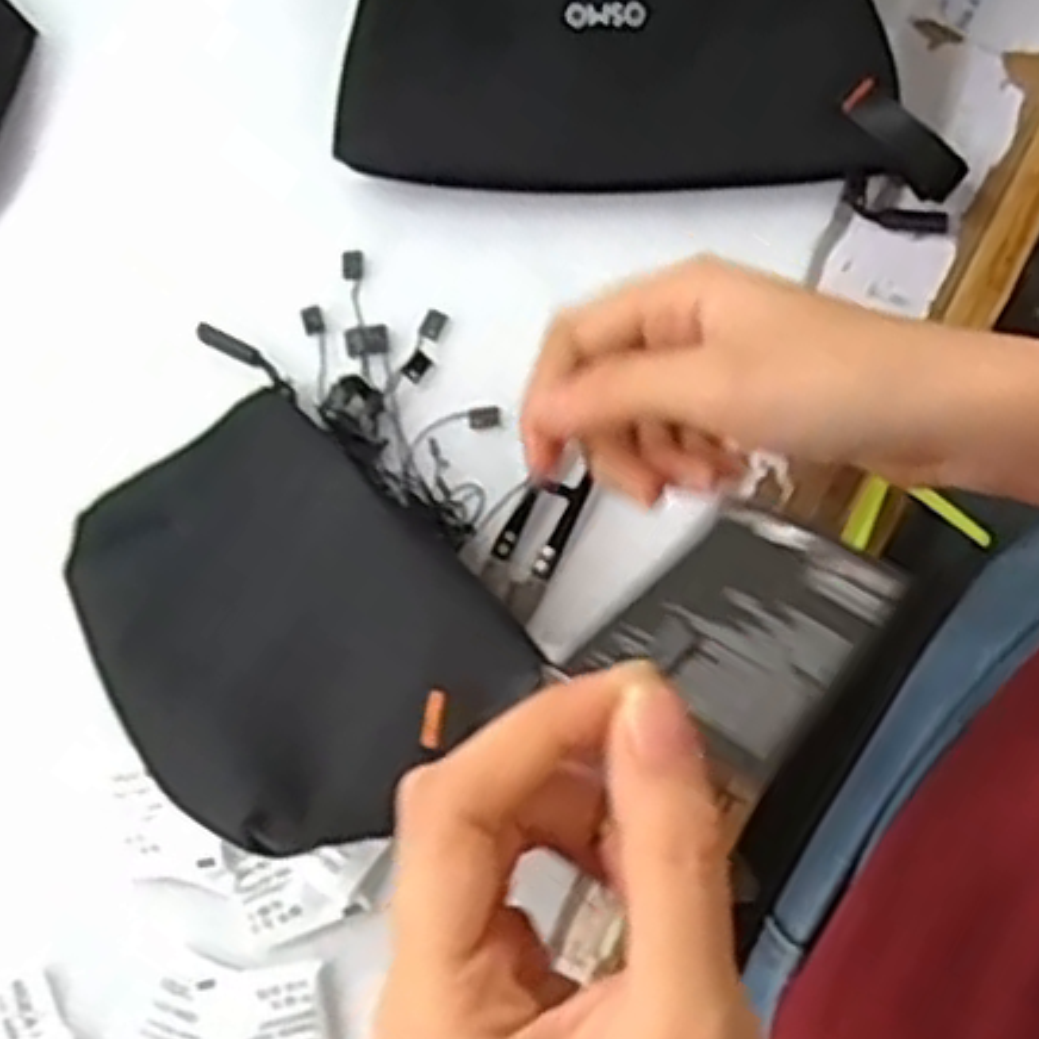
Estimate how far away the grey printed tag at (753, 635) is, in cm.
30.7
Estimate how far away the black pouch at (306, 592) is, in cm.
38.5
